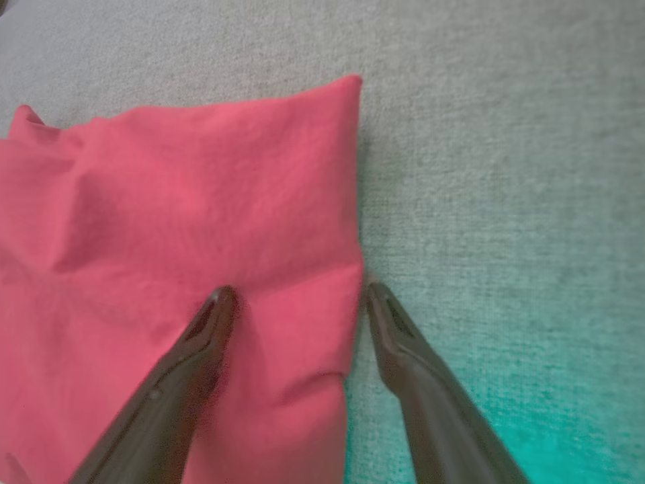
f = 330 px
between pixel column 174, row 192 and pixel column 595, row 460 which is further from camera
pixel column 174, row 192
what's the real distance pixel column 595, row 460 to pixel column 603, row 206
Report lengths in cm. Round it.
6 cm
Could you tell me how far apart pixel column 308, row 130 and pixel column 563, row 162 really are (cm)? Round it.
6 cm
